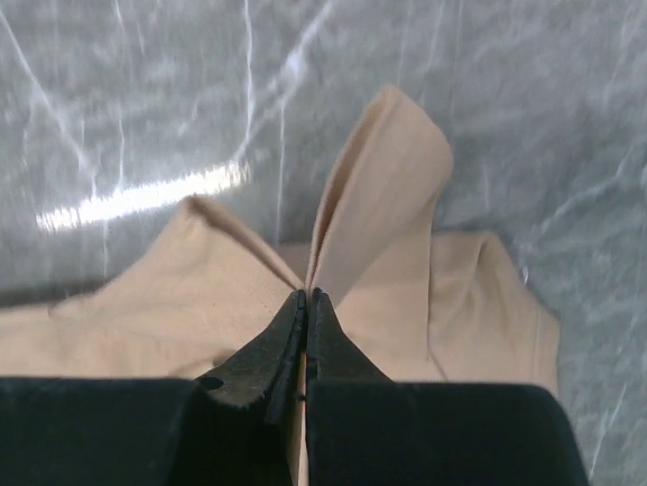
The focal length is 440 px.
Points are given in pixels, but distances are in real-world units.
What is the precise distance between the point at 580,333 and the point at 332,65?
0.224 meters

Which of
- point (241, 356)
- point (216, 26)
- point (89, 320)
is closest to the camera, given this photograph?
point (241, 356)

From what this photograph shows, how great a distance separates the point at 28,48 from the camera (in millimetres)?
259

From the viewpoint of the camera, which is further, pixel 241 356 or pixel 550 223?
pixel 550 223

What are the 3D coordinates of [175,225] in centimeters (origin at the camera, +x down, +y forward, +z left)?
(-1.1, 26.5, 8.9)

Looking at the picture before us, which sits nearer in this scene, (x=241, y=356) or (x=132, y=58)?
(x=241, y=356)

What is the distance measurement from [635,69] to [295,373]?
27.9 centimetres

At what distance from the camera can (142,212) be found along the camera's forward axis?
0.889 ft

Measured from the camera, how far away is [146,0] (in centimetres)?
25.3

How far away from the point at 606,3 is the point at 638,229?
13.1 centimetres

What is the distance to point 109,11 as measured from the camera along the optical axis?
0.835ft

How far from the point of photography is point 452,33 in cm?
25.1

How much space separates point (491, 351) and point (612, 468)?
0.120 meters

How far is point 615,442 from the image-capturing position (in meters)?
0.283

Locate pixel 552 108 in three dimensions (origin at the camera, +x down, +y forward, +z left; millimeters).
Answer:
(-78, 255, -133)

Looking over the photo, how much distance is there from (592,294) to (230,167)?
0.236m

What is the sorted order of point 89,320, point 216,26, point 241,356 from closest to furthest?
point 241,356
point 216,26
point 89,320

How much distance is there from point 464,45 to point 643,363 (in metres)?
0.227

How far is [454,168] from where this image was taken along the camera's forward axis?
0.262m

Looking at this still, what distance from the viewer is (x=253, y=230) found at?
0.885ft

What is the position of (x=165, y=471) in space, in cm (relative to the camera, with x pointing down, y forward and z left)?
(1.6, 3.0, 1.1)

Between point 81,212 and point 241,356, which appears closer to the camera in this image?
point 241,356

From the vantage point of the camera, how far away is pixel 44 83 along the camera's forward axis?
0.261 meters
